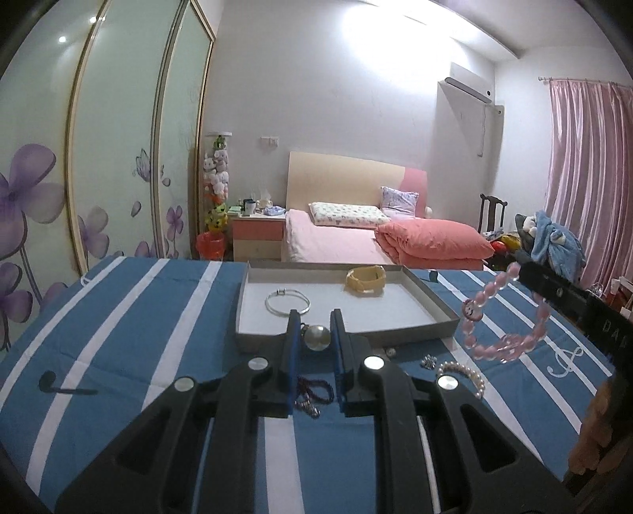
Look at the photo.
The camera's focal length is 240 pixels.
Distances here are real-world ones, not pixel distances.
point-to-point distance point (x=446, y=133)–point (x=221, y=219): 2.6 m
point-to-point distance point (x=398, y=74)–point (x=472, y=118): 1.1 m
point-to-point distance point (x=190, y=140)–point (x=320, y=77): 1.3 m
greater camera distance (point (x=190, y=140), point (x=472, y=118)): point (x=472, y=118)
